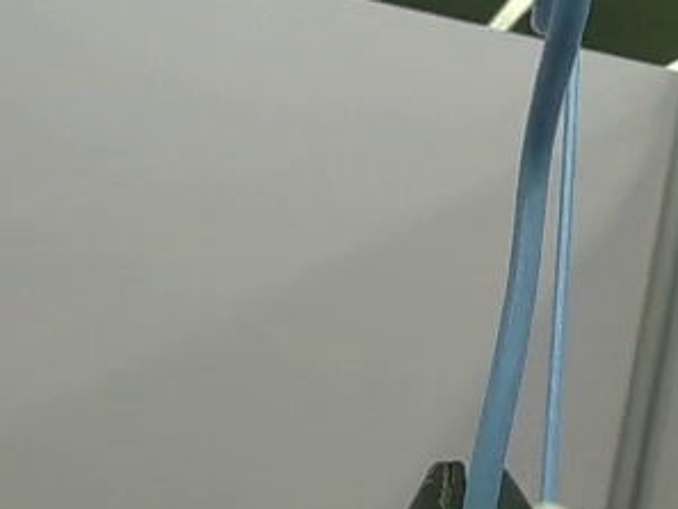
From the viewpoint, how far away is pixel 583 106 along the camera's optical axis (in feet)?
2.39

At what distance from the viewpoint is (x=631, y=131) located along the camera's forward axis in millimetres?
731

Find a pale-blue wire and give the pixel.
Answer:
(530,224)

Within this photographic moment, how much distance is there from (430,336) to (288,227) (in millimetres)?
140

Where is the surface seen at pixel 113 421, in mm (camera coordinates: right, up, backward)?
(-170, -128, -701)

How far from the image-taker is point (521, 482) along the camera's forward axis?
712mm

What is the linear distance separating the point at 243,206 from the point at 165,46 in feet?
0.42

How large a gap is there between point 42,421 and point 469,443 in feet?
1.07

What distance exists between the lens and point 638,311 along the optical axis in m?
0.72

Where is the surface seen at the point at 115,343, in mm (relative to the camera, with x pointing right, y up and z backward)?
(-166, -69, -704)

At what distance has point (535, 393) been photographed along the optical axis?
28.12 inches

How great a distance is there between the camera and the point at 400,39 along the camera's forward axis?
2.389 ft

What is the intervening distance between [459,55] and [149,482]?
1.356 feet

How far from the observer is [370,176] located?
2.369 ft

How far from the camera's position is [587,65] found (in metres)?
0.73
